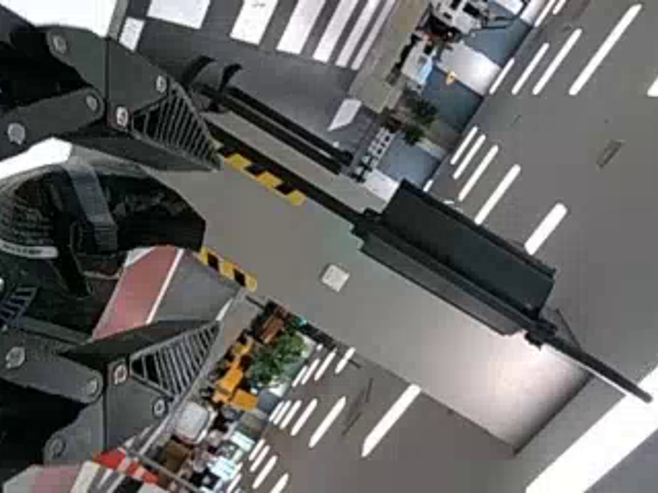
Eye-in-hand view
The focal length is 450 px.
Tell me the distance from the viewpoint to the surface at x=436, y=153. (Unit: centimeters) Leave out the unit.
1312
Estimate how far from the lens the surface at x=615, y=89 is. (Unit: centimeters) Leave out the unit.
438
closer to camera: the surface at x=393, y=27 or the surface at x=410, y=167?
surface at x=393, y=27
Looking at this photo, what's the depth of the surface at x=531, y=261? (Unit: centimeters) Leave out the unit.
166
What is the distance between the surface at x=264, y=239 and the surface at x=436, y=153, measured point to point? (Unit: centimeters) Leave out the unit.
1153
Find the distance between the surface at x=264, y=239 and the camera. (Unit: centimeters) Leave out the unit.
253
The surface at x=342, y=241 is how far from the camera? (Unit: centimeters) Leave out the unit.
245
